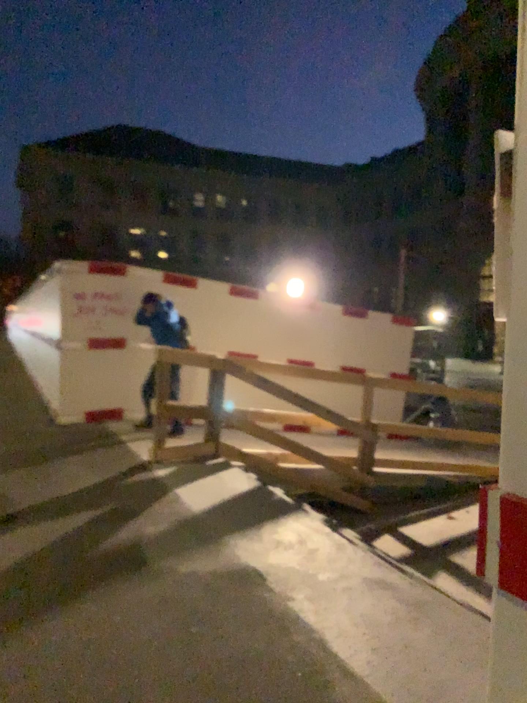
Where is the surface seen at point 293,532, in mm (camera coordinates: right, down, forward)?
(193, 1167, 3650)

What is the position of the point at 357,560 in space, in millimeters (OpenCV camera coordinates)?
(524, 1200, 3277)

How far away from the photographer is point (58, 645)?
8.10 feet

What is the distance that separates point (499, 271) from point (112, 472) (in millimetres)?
4471

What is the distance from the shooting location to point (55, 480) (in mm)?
4668

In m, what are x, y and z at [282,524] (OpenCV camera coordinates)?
(0.13, 1.16, 3.80)

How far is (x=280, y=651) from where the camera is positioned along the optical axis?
2.40 meters

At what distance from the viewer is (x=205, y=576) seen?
308 cm

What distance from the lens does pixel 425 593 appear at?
289 cm

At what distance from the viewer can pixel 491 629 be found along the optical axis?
91 cm

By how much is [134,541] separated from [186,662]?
51.5 inches

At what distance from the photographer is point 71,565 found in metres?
3.22

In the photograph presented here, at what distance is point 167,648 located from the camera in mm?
2432

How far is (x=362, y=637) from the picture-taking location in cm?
251
